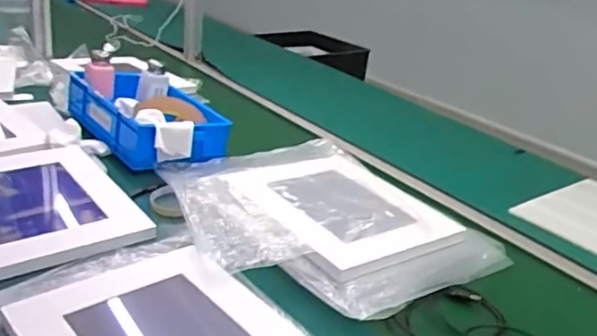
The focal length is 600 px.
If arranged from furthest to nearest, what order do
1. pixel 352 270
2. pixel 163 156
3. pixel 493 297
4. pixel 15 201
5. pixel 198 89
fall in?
pixel 198 89 > pixel 163 156 > pixel 15 201 > pixel 493 297 > pixel 352 270

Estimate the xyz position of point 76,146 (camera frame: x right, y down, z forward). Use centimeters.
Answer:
(-43.8, -4.3, 117.5)

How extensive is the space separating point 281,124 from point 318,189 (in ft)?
2.600

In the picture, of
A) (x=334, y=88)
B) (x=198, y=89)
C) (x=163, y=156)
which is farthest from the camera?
(x=334, y=88)

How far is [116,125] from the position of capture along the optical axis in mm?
1184

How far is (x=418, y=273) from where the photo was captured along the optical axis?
32.54 inches

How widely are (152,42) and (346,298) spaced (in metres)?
2.019

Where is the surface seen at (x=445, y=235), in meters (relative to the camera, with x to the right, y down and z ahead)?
(0.223, 0.102, 0.905)

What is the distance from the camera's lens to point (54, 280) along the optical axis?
2.548ft

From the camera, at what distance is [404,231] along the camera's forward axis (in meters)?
0.883

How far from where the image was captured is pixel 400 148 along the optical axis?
2.064 meters

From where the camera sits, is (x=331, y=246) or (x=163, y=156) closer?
(x=331, y=246)

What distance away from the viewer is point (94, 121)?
130.0cm

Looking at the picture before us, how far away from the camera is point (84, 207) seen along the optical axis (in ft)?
3.087

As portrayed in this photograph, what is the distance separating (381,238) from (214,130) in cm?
48.6

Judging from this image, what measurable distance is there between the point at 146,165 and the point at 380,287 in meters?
0.583

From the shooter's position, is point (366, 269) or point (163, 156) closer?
point (366, 269)

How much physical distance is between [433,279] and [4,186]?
2.332 ft

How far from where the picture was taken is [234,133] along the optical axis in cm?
178.1

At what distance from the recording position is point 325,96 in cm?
232.3

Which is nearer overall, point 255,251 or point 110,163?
point 255,251

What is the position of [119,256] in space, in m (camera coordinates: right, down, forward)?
(-0.254, 0.126, 0.845)

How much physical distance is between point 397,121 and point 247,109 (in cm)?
60.0
